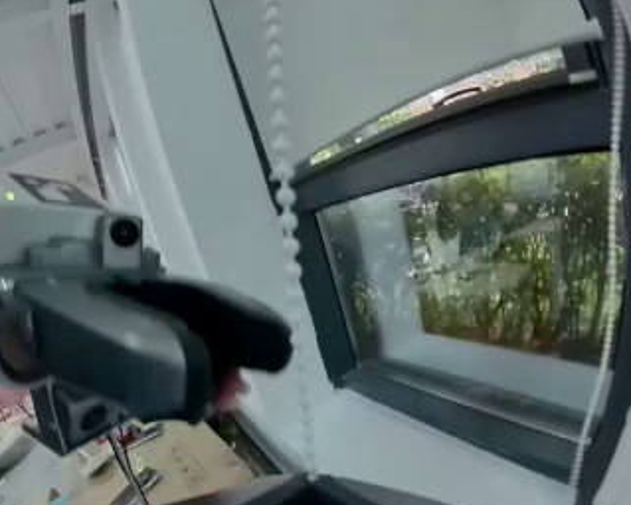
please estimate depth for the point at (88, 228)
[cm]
14.6 cm
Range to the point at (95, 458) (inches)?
24.7 in
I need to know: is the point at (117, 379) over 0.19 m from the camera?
No
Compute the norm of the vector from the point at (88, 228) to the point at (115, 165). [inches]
137.7 in
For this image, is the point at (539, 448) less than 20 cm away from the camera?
No
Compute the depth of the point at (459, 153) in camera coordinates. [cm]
44.0 cm
